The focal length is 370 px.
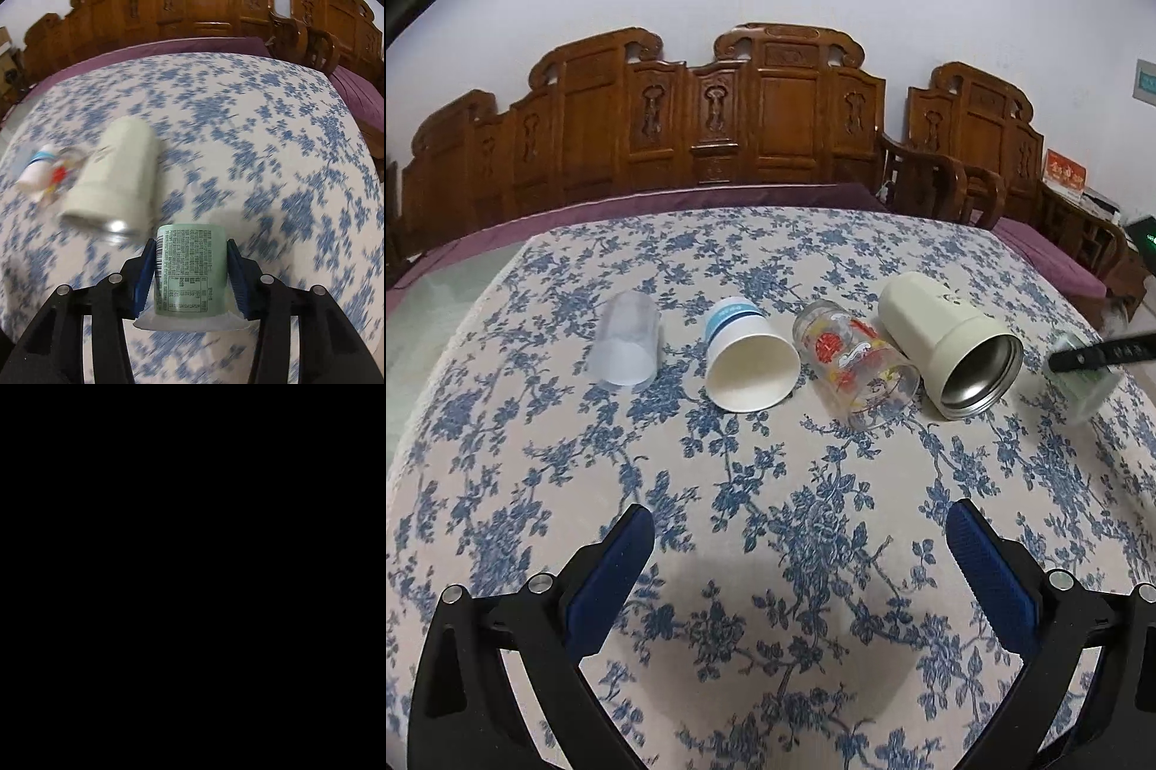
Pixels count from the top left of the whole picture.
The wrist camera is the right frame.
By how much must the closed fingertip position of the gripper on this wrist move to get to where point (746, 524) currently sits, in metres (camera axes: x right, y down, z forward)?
(-0.027, 0.047, 0.090)

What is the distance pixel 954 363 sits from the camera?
0.782 feet

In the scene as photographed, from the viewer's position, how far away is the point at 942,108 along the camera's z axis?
99.6 cm

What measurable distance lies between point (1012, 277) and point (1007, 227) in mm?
816

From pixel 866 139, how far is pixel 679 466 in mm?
1327

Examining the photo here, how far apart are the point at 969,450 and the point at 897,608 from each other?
0.147 metres

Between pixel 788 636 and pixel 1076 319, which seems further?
pixel 1076 319

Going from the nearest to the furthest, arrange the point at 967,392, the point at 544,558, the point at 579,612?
the point at 579,612 < the point at 544,558 < the point at 967,392

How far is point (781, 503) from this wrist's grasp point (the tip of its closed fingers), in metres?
0.111

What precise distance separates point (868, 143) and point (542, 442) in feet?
4.444

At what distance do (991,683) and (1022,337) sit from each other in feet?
1.323

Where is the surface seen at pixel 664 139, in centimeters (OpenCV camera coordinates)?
(-38.5, -85.1, 101.6)

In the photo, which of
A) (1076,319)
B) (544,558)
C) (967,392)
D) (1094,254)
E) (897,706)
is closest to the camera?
(897,706)

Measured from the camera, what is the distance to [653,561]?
19.9 cm

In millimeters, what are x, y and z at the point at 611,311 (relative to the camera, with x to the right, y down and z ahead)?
(-141, -65, 295)

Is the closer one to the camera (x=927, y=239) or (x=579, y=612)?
(x=579, y=612)

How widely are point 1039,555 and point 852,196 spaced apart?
1143mm

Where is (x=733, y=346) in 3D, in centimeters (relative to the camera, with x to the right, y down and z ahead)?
(-2.6, -2.6, 25.0)

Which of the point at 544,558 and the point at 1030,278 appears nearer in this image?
the point at 544,558

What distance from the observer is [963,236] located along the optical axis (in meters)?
0.628

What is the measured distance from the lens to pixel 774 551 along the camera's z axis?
0.207 m

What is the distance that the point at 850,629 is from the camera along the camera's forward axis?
17.4 centimetres

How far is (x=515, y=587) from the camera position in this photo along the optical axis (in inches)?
6.77

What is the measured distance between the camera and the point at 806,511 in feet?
0.753

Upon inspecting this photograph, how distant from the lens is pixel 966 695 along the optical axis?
0.437ft

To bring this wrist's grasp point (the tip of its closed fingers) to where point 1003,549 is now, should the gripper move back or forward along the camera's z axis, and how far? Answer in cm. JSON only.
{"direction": "back", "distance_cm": 5.4}

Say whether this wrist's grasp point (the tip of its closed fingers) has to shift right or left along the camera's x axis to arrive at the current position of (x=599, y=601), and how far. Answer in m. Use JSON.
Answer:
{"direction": "left", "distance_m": 0.055}
